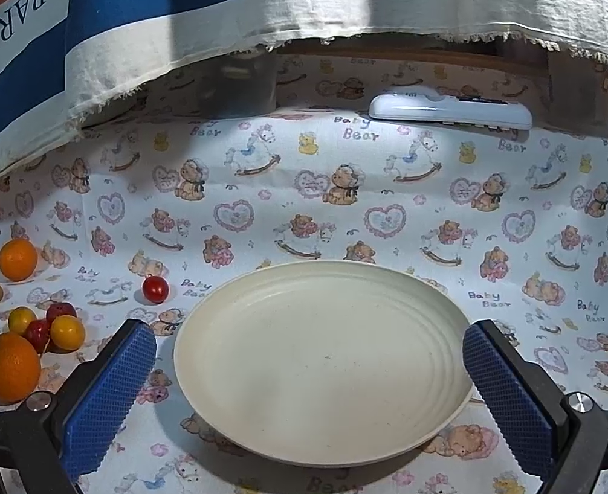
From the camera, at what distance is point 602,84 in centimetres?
23.7

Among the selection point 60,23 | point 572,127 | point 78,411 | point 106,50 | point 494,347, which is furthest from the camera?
point 572,127

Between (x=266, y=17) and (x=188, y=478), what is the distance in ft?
0.90

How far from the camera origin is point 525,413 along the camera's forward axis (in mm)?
68

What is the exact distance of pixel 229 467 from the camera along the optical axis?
16.9 cm

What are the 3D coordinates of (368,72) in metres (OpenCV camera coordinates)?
(0.072, -0.194, 0.378)

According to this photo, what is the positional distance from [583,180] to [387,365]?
0.26m

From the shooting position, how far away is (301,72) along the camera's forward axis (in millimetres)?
386

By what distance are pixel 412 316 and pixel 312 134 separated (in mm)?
163

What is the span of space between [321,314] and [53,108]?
0.962 ft

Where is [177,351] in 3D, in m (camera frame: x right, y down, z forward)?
(-0.078, 0.066, 0.214)

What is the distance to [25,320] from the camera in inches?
9.33

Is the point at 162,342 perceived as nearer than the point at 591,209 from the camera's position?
Yes

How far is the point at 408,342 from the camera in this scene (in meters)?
0.25

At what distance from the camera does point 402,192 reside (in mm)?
301

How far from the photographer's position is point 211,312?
265 mm

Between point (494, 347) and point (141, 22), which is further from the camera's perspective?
point (141, 22)

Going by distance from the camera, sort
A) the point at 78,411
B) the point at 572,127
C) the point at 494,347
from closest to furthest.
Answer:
the point at 78,411
the point at 494,347
the point at 572,127

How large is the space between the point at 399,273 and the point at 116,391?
0.25 meters

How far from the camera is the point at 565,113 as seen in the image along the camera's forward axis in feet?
0.93

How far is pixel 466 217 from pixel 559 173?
0.10m

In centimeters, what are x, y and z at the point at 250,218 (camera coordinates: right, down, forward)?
(-4.7, -2.5, 32.3)

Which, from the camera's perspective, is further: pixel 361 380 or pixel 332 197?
pixel 332 197
